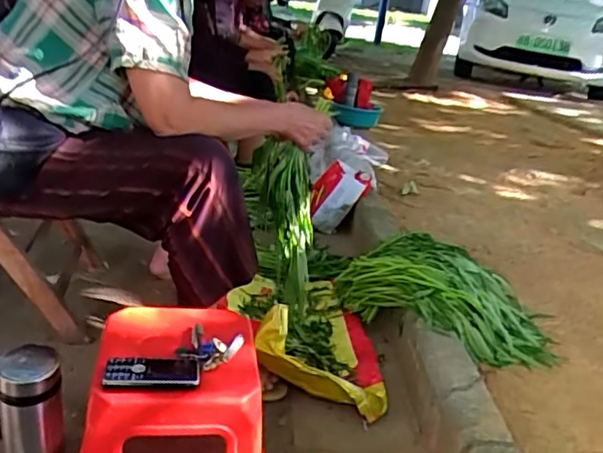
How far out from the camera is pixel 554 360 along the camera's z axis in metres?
1.227

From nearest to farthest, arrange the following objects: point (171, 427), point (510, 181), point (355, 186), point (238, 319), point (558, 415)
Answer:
point (171, 427)
point (238, 319)
point (558, 415)
point (355, 186)
point (510, 181)

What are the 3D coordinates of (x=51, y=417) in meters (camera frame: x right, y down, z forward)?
(-0.355, 0.271, 0.800)

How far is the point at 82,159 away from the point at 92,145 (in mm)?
30

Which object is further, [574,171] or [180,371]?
[574,171]

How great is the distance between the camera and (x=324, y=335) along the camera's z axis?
1.305m

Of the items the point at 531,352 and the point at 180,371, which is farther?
the point at 531,352

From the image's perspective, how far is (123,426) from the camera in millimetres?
719

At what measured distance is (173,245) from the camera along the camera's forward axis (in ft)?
3.304

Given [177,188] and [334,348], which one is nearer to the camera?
[177,188]

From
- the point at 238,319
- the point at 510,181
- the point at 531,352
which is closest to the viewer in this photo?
the point at 238,319

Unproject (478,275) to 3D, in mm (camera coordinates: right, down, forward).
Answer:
(415, 114, 1320)

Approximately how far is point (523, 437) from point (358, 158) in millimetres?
1449

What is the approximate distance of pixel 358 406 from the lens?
1.049 metres

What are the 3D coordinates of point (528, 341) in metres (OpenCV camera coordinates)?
(0.518, 0.263, 1.287)

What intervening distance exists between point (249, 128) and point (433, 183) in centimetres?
130.8

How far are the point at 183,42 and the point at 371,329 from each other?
78.2 cm

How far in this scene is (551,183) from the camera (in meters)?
2.375

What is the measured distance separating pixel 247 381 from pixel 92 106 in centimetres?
52.7

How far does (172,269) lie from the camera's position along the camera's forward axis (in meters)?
1.045

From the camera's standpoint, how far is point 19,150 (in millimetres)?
892

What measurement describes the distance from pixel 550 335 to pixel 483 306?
0.217 m

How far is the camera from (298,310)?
4.488 ft
